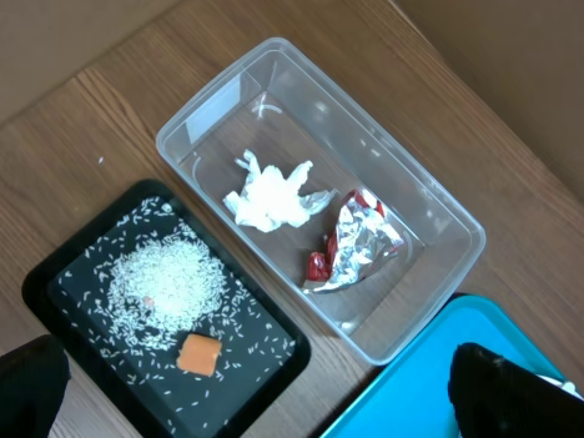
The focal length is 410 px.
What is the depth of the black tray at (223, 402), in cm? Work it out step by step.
Actual size ≈ 19.8 cm
Edges: (99, 386), (235, 261)
Apparent size = √((235 - 99)² + (386 - 261)²) = 185 px
Distance from the camera = focal length × actual size / apparent size = 410 × 19.8 / 185 = 43.9 cm
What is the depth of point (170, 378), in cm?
44.5
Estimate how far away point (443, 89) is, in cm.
55.9
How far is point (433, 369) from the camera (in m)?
0.478
